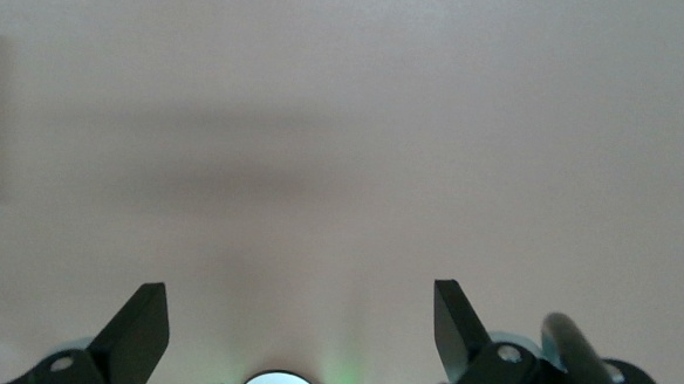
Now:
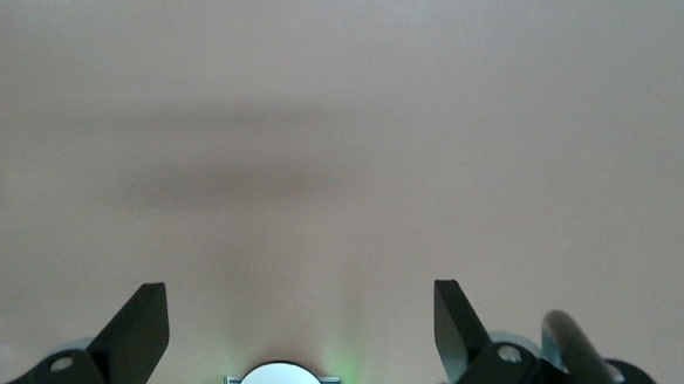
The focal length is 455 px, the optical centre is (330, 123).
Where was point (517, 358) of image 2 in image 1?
on the gripper
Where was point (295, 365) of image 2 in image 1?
[294, 376]
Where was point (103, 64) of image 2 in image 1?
[120, 66]
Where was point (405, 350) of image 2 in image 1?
[405, 364]
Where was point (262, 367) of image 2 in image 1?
[261, 376]
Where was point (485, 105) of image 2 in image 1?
[496, 124]
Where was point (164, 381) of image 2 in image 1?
out of view
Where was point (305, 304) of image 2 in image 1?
[307, 314]
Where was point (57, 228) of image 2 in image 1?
[63, 227]
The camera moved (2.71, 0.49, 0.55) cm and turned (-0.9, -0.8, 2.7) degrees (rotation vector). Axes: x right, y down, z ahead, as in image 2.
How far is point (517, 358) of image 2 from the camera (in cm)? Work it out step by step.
In image 1: it moves with the camera, so can't triangulate
Estimated depth ≈ 10.9 cm
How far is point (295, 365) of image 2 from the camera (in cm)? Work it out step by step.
In image 1: (294, 376)
Lens distortion: small
With the camera's turn undone = (294, 376) rotated by (0.9, 0.8, -2.7) degrees = (312, 368)
Parallax in x = 312 - 295 = 17 px
Pixels from centre = 312 - 330 = -18 px
Depth = (focal length * move right - pixels from centre * move ahead) / parallax = (455 * 2.71 - (-18) * 0.55) / 17 = (1233.05 - (-9.9)) / 17 = 1242.95 / 17 = 73.1 cm
